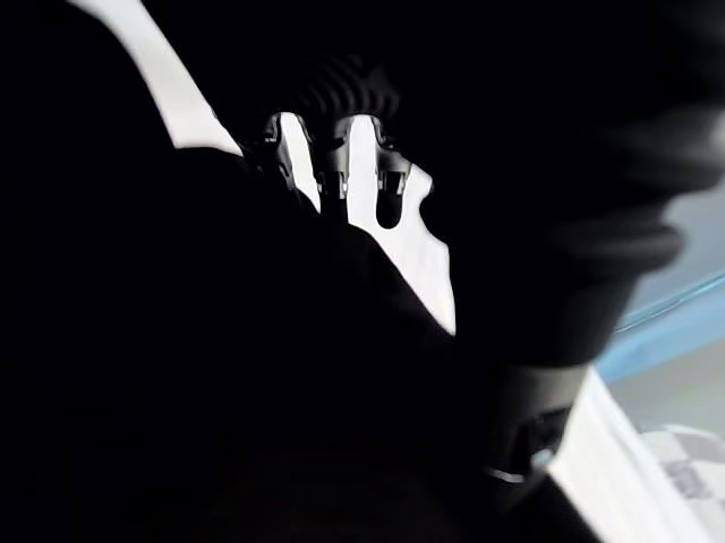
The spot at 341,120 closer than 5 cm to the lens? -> No
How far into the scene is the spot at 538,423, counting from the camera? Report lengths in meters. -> 0.079 m
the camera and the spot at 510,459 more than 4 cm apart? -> Yes
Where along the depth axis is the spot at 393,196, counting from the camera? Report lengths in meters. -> 0.157 m
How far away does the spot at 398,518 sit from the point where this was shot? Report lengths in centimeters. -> 7.8 cm
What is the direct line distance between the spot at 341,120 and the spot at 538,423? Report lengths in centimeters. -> 8.6 cm
